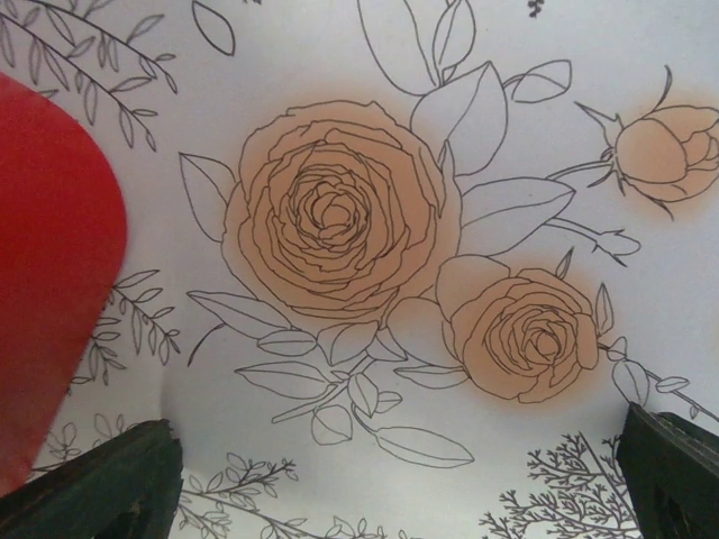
Operator: Taking 42mm as the threshold, is the surface at (258, 325) beyond it from the camera? Format: JSON
Robot: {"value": true}
Operator: Length of the straight line joining the surface at (487, 160) and the surface at (647, 271), in millimetres? Format: JSON
Robot: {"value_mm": 35}
Operator: Work out how far the surface at (574, 152) is from the camera's viewpoint. I need it in millimetres. Format: JSON
Robot: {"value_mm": 78}
Operator: Checking: how far is the surface at (208, 224) from the surface at (258, 325), in millimetres? Format: JSON
Robot: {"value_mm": 21}
Operator: How long would a straight line from the surface at (539, 453) to the surface at (574, 152) be, in millimetres? Format: JSON
Robot: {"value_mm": 59}
Operator: Can you tell how far the surface at (647, 271) is from the camera, in millimetres? Format: JSON
Robot: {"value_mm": 82}
